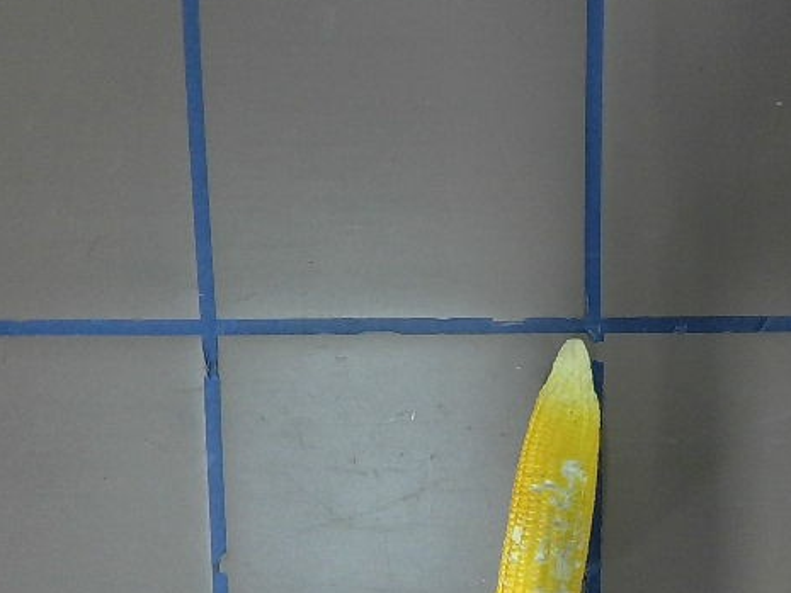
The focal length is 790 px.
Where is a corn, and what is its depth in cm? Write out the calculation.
Pixel: (543, 561)
Edge pixels: (514, 489), (593, 502)
Size in pixels = √((593 - 514)² + (502 - 489)²) = 80 px
True size ≈ 4.7 cm
Distance from the camera = focal length × true size / size in pixels = 790 × 4.7 / 80 = 46.4 cm
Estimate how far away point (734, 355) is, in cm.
48.7
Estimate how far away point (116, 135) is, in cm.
47.9
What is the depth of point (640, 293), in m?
0.484
